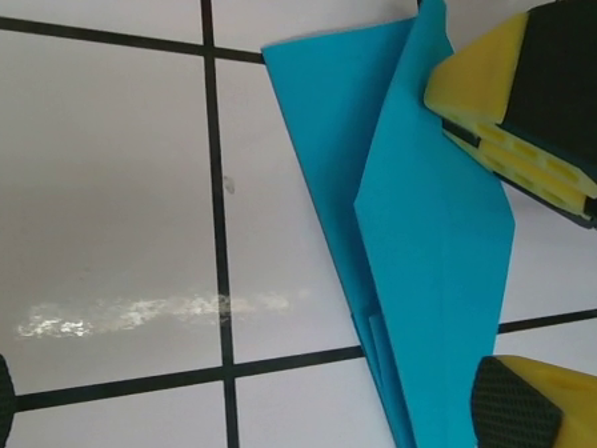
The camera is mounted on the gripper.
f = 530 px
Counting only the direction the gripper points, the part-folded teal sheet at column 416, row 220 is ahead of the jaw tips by 10 centimeters.
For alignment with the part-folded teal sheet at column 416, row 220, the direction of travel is right.
